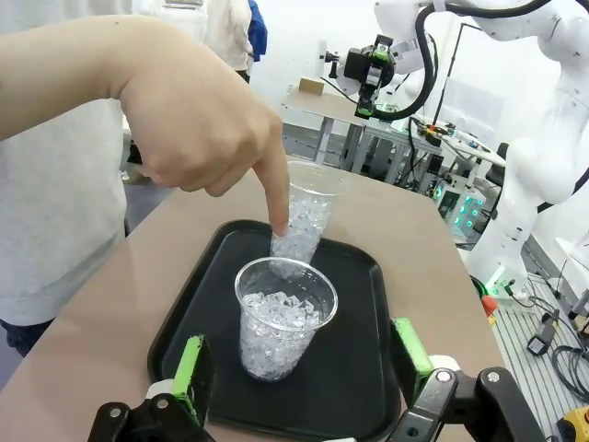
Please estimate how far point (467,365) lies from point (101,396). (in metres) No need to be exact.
Between point (467,365) and point (101,396), the distance is 0.45 m.
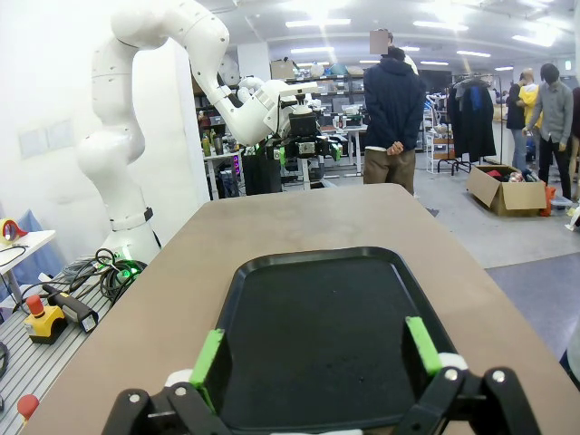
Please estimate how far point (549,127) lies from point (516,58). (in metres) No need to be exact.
Between point (549,127) and point (516,58), the distance is 3.44 m.
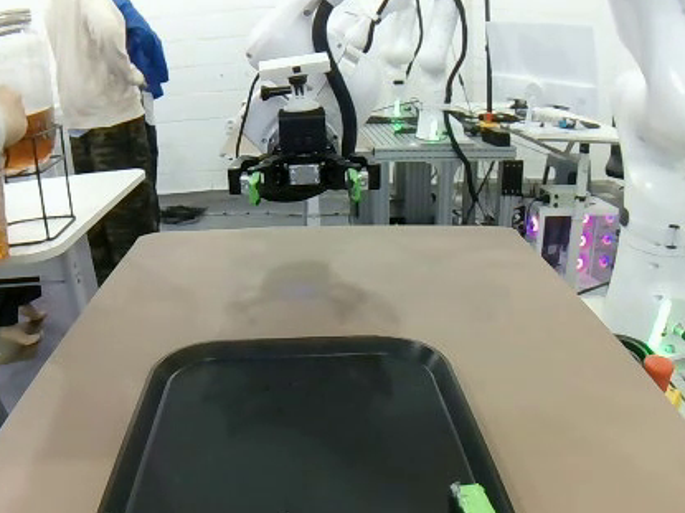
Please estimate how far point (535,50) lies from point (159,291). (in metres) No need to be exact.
Between point (535,50) and point (159,291), the distance is 2.18 m.
